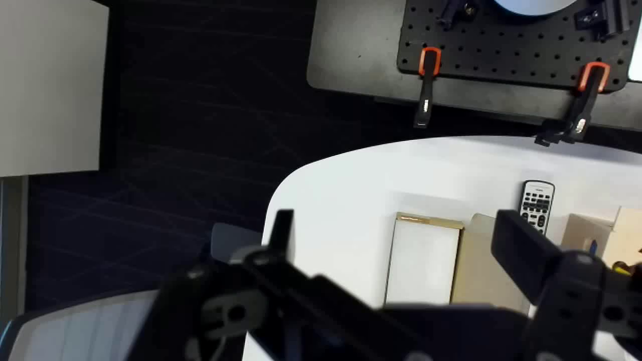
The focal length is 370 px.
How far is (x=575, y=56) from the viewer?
49.9cm

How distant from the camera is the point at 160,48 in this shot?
1.680 metres

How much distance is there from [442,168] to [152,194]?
1.498 metres

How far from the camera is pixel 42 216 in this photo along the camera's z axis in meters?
1.965

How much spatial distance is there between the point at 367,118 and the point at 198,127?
768mm

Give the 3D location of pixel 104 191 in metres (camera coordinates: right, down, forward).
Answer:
(-1.096, 0.046, 1.839)

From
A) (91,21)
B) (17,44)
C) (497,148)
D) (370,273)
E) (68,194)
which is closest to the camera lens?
(497,148)

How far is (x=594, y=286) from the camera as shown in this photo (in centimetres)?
9.6

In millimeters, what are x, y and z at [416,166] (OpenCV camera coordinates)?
(179, -30, 713)

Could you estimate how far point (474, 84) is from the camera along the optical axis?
1.788 feet

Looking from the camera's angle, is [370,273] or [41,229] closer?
[370,273]

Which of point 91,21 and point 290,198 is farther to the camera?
point 91,21

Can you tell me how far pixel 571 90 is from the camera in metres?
0.513

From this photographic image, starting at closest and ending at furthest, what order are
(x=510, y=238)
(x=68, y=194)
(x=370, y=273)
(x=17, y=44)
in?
(x=510, y=238) → (x=370, y=273) → (x=17, y=44) → (x=68, y=194)

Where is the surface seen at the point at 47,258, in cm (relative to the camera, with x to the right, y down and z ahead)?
(-148.5, 41.2, 198.5)

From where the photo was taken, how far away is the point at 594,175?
0.640m

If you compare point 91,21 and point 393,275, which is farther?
point 91,21

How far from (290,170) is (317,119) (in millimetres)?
249

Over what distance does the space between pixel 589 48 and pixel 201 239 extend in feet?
5.248

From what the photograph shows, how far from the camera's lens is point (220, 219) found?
168.5cm

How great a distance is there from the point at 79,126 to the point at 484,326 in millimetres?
1891

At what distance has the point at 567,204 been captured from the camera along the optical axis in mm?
656

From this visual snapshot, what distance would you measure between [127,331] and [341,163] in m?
0.647
